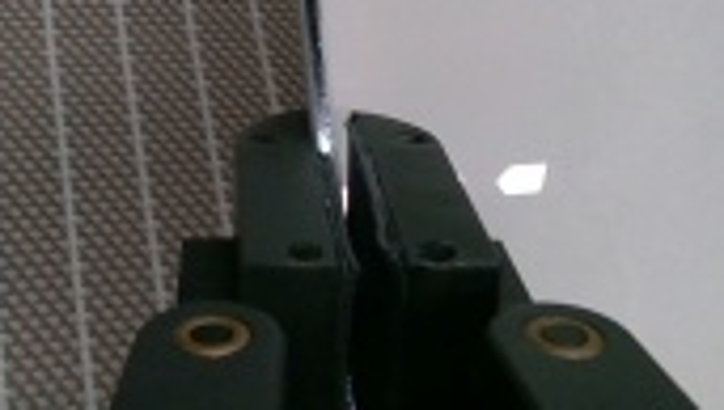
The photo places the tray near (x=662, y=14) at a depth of 144 millimetres.
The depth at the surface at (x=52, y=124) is 148 millimetres.
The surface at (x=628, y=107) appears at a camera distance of 140 millimetres.
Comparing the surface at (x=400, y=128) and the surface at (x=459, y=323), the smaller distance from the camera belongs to the surface at (x=459, y=323).
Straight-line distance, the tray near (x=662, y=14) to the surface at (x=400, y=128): 64 millimetres.
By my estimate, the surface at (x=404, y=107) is 120 millimetres from the camera.
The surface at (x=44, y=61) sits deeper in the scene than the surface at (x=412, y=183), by 63 millimetres.
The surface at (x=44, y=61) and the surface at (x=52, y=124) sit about 12 millimetres from each other.
